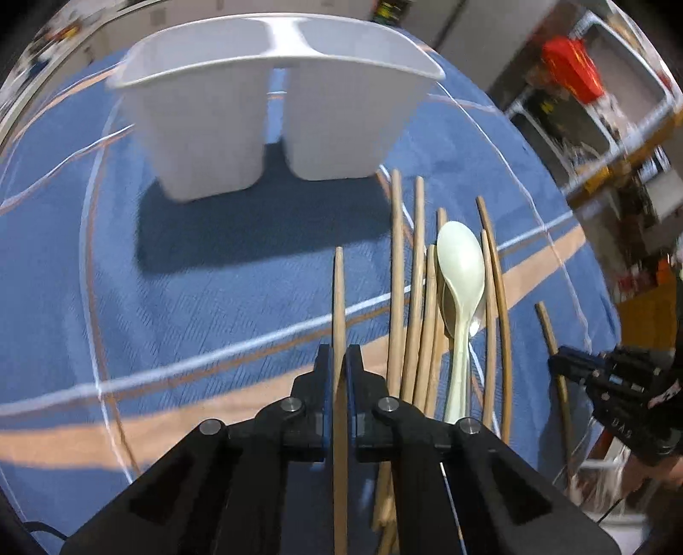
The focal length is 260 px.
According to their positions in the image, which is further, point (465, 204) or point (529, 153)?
point (529, 153)

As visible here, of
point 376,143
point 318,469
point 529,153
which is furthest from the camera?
point 529,153

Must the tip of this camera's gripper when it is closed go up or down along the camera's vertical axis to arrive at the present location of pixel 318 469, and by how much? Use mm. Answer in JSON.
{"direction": "down", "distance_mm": 59}

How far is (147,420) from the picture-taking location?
0.094m

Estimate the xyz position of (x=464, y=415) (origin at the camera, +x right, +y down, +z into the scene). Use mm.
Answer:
(75, 79, 131)

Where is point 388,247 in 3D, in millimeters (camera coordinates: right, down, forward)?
(29, -23, 159)

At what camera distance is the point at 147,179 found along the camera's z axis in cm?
13.3

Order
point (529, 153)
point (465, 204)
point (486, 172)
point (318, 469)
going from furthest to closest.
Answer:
point (529, 153)
point (486, 172)
point (465, 204)
point (318, 469)

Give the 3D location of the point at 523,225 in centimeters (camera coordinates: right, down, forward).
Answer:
(18.2, -5.9, 21.0)

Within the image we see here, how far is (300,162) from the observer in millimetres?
142

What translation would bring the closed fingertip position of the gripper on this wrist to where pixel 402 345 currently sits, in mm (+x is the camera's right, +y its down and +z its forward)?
(35, -1, 11)

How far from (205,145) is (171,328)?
9.2 centimetres

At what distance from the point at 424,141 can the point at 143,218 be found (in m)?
0.233

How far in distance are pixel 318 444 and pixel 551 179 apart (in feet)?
1.424

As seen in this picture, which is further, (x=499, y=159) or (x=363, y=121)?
(x=499, y=159)

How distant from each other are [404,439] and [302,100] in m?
0.135

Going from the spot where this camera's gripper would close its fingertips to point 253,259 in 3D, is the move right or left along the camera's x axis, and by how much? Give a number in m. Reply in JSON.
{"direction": "left", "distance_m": 0.047}

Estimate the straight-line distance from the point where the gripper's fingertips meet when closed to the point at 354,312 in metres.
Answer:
0.024

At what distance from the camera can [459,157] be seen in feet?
0.701

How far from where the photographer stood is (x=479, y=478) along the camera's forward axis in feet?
0.143

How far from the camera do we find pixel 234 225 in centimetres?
13.9

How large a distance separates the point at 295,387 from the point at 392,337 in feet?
0.222

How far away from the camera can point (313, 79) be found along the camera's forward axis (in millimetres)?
84

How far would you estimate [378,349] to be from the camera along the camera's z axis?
0.138 meters

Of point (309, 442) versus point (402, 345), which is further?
point (402, 345)

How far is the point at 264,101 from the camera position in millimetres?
89
